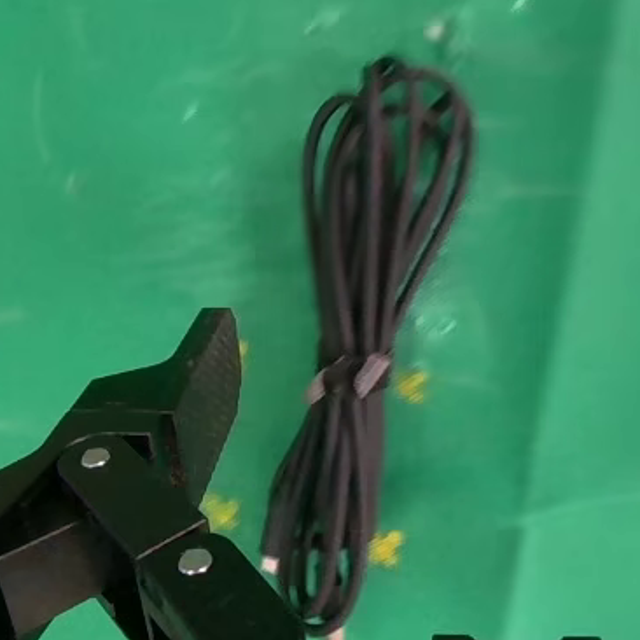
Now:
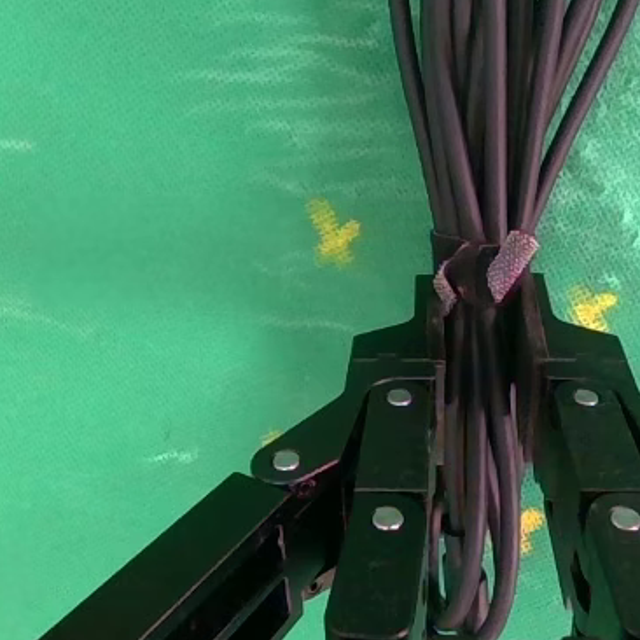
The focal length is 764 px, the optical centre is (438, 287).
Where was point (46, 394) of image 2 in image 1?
hidden
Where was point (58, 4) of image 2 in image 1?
[33, 220]
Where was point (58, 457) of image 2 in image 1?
hidden
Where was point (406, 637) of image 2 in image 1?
on the gripper
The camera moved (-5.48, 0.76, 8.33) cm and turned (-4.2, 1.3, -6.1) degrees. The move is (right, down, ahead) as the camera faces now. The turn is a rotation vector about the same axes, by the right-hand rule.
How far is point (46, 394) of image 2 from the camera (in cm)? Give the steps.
In image 1: hidden, so can't triangulate
Estimated depth: about 19.9 cm
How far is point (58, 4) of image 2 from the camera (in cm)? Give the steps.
In image 1: (33, 220)
Lens distortion: small
With the camera's turn undone = (33, 220) rotated by (4.2, -1.3, 6.1) degrees = (18, 117)
Disparity in y = 117 - 4 = 113 px
Pixels from centre = 117 - 287 = -170 px
Depth = (focal length * move down - pixels from centre * move ahead) / disparity = (764 * 0.76 - (-170) * 8.33) / 113 = (580.64 - (-1416.1)) / 113 = 1996.74 / 113 = 17.7 cm
